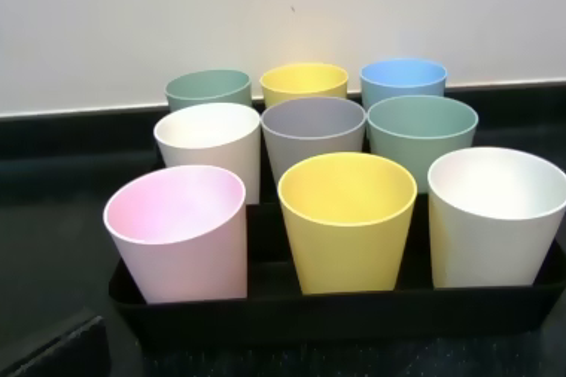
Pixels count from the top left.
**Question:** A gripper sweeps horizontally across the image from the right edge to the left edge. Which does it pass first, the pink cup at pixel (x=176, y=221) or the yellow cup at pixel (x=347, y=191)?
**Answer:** the yellow cup

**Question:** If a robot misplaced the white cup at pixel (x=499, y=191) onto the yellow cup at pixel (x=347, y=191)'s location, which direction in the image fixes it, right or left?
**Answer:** right

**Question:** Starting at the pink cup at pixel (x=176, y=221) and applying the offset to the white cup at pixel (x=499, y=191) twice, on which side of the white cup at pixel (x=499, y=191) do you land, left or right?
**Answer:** right

